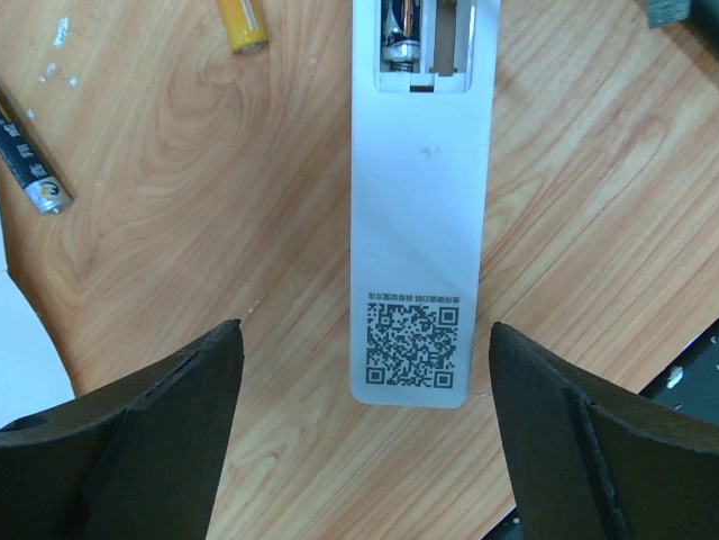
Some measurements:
Along the gripper's pointing direction, the orange battery @ (247, 30) lies ahead of the fingertips by 5.4 cm.
Seen from the wrist camera, the orange battery @ (247, 30) is offset from the fingertips by 3.2 cm left.
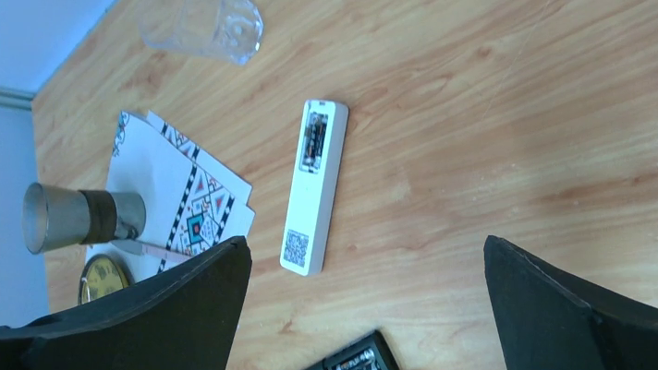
Along the gripper's pointing direction, the white remote @ (325, 113) lies ahead of the fingertips by 18.2 cm.
Seen from the wrist camera, the white remote @ (325, 113) is offset from the fingertips by 2.9 cm left.
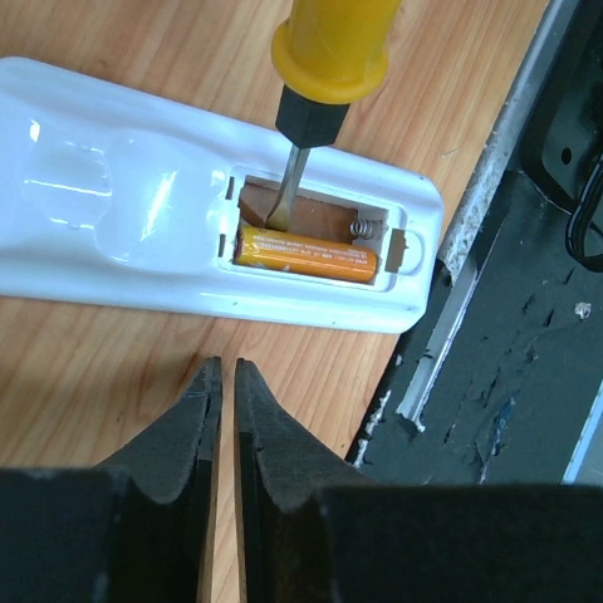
Seen from the wrist camera, the screwdriver @ (327, 44) is offset from the fingertips by 1.5 cm right.
